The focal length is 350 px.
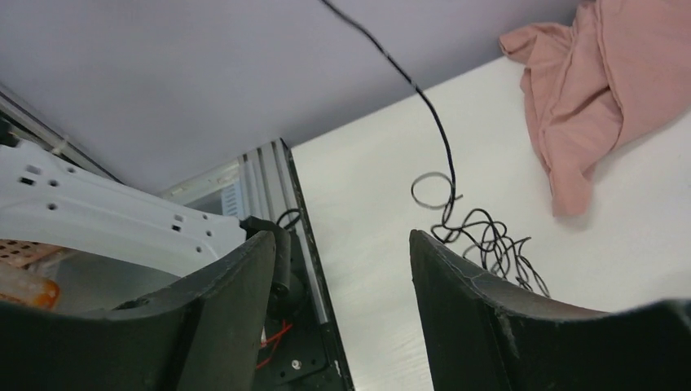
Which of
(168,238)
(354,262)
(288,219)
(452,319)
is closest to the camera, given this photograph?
(452,319)

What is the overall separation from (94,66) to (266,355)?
456 mm

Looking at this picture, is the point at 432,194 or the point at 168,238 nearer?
the point at 168,238

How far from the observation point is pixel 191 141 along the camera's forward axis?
0.619 metres

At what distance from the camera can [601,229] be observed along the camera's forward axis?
40.3 cm

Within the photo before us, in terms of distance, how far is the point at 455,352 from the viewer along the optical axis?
87 millimetres

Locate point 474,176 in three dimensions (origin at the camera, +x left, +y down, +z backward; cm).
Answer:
(-18.3, -2.9, -49.2)

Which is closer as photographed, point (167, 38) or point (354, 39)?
point (167, 38)

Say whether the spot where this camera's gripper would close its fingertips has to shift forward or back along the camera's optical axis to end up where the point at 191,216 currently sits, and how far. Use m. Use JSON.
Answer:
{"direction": "forward", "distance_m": 0.170}

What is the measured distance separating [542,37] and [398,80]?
23.4 cm

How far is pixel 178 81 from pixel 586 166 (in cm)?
56.9

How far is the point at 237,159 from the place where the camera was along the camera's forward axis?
0.665 metres

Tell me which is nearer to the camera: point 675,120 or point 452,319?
point 452,319

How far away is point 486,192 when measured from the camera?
473 millimetres

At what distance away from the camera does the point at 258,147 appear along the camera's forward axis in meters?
0.666

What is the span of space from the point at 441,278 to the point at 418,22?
0.573 meters

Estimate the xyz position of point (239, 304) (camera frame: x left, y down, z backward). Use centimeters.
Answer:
(2.9, 3.0, -9.8)

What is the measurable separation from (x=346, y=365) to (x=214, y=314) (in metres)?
0.367

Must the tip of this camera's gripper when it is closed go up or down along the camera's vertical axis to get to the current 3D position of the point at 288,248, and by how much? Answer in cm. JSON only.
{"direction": "down", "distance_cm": 4.0}

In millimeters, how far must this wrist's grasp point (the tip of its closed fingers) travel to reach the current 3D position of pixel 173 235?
210

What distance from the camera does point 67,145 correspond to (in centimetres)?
53.6

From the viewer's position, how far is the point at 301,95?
613 mm

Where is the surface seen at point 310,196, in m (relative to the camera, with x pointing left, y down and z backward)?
(0.052, 0.000, -0.562)

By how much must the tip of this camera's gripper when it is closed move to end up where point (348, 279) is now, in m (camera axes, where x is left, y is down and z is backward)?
(-0.008, 0.092, -0.313)

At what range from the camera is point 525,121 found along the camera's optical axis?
518 mm

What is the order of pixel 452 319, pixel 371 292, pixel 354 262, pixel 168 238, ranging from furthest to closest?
pixel 354 262
pixel 371 292
pixel 168 238
pixel 452 319

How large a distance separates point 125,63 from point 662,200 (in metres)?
0.708
